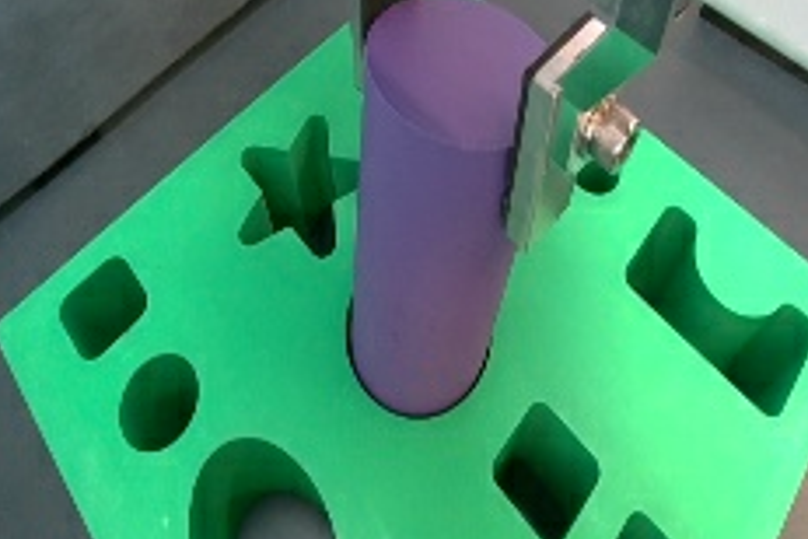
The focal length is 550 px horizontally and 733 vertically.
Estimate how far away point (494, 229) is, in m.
0.143
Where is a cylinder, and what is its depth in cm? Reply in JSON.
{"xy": [421, 250], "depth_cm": 14.5}
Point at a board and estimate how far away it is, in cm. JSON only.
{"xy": [190, 320], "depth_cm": 19.8}
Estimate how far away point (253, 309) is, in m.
0.200
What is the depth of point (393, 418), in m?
0.183
